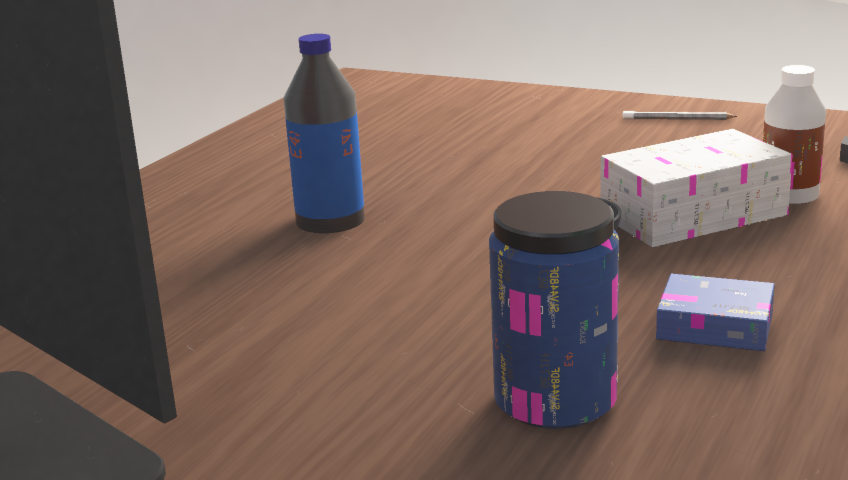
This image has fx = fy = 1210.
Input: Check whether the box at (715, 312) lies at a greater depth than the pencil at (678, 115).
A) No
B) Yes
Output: A)
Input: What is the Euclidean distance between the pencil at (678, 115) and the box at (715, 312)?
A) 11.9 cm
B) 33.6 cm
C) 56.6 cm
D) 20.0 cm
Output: C)
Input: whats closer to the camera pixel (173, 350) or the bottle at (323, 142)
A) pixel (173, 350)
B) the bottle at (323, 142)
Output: A)
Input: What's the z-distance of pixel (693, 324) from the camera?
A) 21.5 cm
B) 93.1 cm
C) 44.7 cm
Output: B)
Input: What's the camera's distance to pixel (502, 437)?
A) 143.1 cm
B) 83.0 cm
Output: B)
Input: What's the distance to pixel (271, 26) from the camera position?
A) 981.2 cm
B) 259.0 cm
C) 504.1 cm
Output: C)
